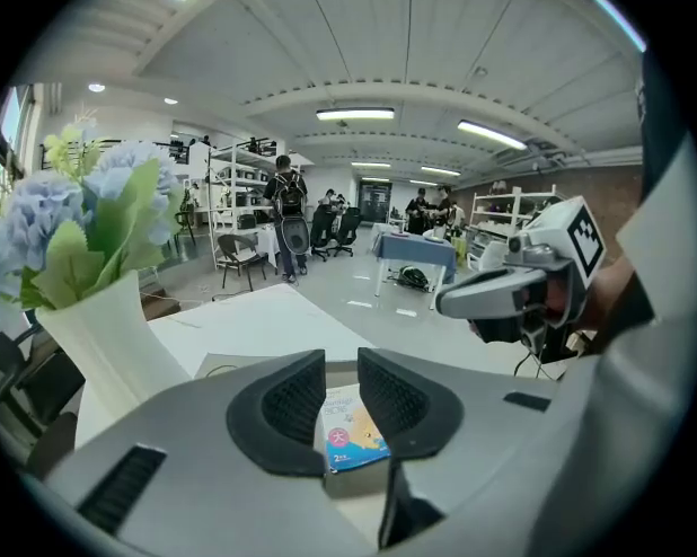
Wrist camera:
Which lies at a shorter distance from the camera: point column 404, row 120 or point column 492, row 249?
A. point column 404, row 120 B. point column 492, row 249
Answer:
B
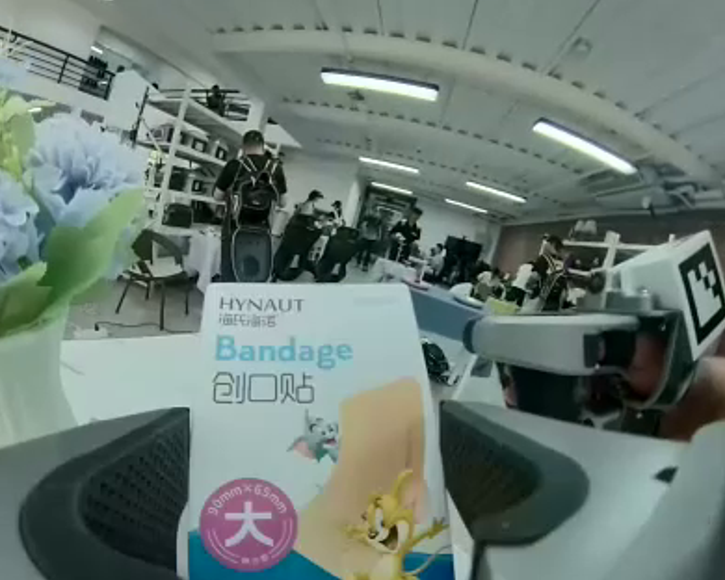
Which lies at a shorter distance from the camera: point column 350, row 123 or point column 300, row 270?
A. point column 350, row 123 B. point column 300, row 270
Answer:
B
